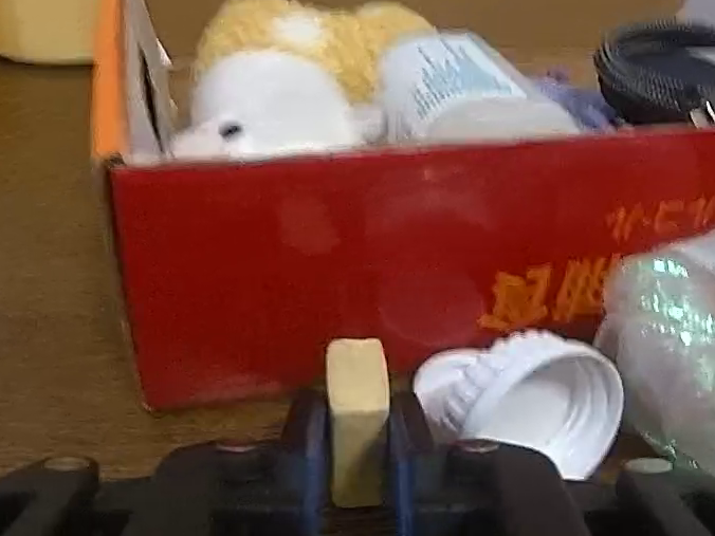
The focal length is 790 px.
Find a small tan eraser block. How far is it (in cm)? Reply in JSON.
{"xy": [356, 419], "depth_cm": 13.0}
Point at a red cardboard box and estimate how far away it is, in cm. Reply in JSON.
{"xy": [365, 250], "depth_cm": 17.4}
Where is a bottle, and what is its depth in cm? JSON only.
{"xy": [460, 86], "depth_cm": 20.6}
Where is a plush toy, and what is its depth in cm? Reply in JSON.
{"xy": [280, 80], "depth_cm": 24.4}
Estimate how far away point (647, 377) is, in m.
0.16
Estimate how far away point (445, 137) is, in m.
0.19
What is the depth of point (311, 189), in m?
0.16
